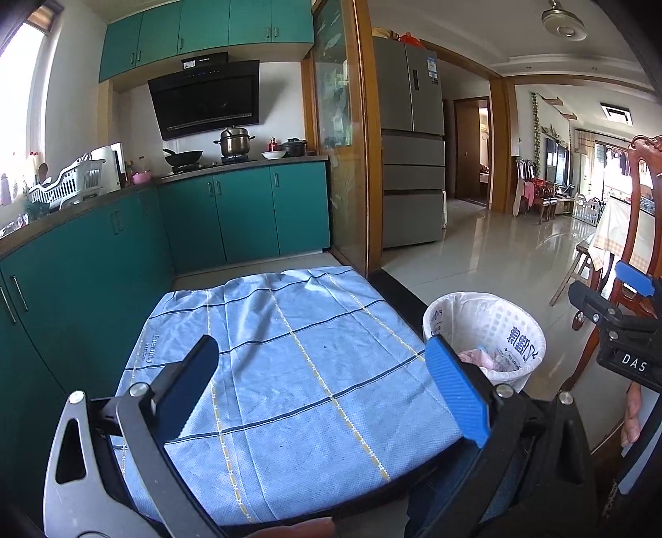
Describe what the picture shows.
A gripper's black jaws with blue pads reach toward a blue checked cloth on a low surface, with a kitchen and an open dining area behind it.
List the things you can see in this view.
Blue cloth, wastebasket, cabinets, stove, pots, fridge, dish rack, wooden chair, gripper jaws.
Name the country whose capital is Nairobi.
Nairobi is the capital of Kenya.
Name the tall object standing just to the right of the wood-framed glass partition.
It is a grey refrigerator.
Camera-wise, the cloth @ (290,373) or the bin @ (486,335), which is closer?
Pretty sure it's the cloth.
